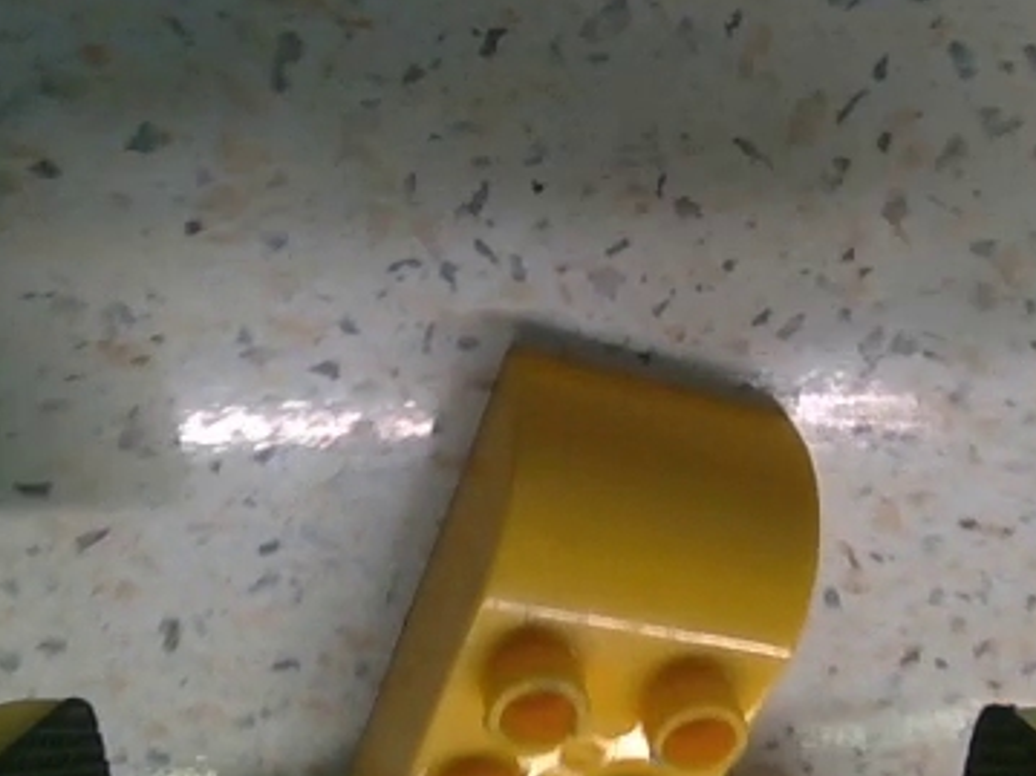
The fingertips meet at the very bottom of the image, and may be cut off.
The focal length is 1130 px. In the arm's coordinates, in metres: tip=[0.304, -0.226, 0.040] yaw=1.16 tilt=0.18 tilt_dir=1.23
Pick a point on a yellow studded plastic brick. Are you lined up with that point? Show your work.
Yellow studded plastic brick: pixel (607, 618)
Where the gripper would land: (520, 701)
Offset right in the picture ~ 0.008 m
Offset up in the picture ~ 0.006 m
Picture right, in the arm's axes = (cos(yaw), sin(yaw)) = (cos(1.16), sin(1.16)) = (0.399, 0.917)
Picture up, in the arm's axes = (-sin(yaw), cos(yaw)) = (-0.917, 0.399)
Move = offset right * picture right + offset up * picture up = 0.008 * (0.399, 0.917) + 0.006 * (-0.917, 0.399) = (-0.002, 0.010) m
Target = tip + move = (0.304, -0.226) + (-0.002, 0.010) = (0.302, -0.216) m
Length of the move = sqrt((-0.002)**2 + 0.010**2) = 0.010 m
Lined up (within 0.02 m)? 0.010 < 0.02, so yes
